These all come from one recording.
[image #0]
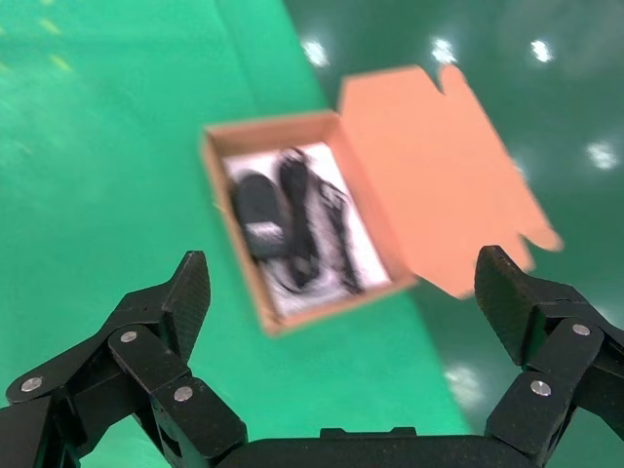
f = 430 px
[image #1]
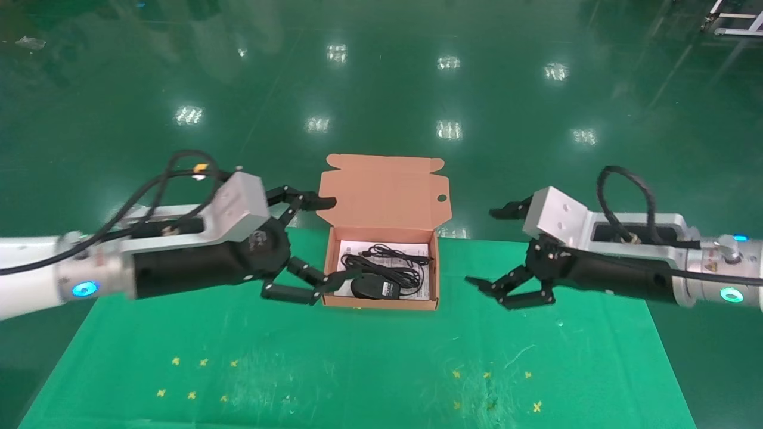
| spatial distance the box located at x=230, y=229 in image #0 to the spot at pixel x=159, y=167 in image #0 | 11 centimeters |
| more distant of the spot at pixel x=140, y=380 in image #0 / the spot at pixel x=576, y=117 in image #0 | the spot at pixel x=576, y=117 in image #0 |
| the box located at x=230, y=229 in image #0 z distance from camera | 49 centimeters |
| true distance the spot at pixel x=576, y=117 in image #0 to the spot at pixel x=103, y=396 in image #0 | 82 centimeters |
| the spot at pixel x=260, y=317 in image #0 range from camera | 46 centimeters |
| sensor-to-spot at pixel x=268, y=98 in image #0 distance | 59 centimeters |
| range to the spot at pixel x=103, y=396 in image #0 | 10 centimeters |
